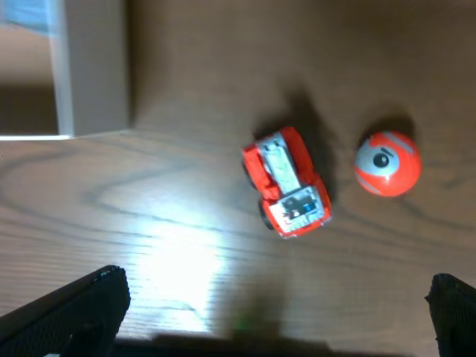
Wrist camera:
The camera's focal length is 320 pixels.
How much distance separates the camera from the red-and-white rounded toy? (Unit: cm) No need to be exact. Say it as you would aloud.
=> twenty-seven centimetres
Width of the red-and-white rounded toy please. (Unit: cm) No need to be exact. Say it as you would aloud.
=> five centimetres
